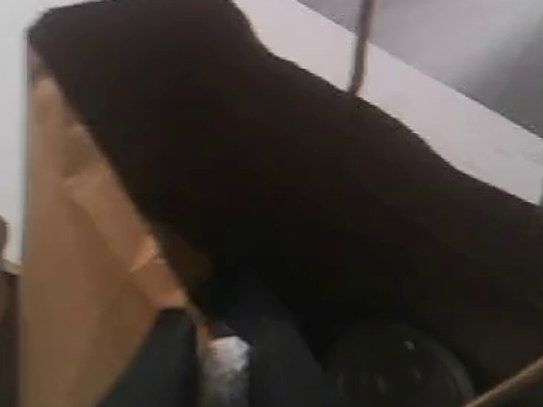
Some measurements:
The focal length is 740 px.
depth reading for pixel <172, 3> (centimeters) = 24.3
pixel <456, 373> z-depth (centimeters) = 34.9
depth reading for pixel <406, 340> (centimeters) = 35.8
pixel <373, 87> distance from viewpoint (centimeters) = 66.1
